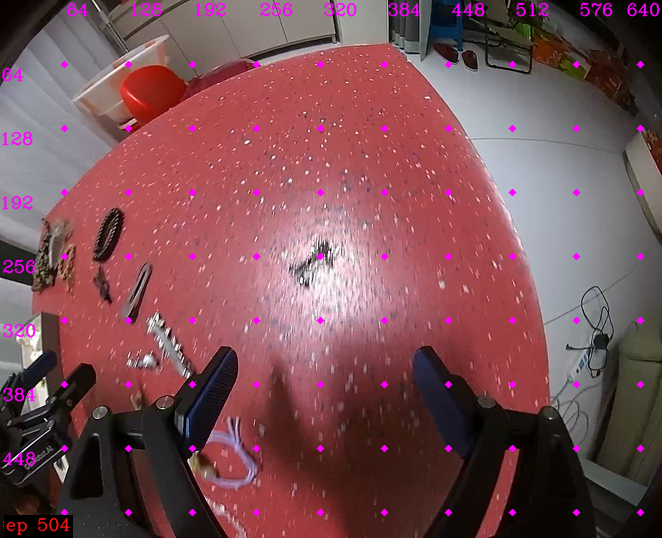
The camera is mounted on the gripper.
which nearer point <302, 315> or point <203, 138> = point <302, 315>
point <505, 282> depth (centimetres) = 14.8
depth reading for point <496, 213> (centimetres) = 15.8
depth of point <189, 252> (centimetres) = 18.7
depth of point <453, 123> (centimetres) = 17.8
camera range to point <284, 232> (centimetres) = 17.8
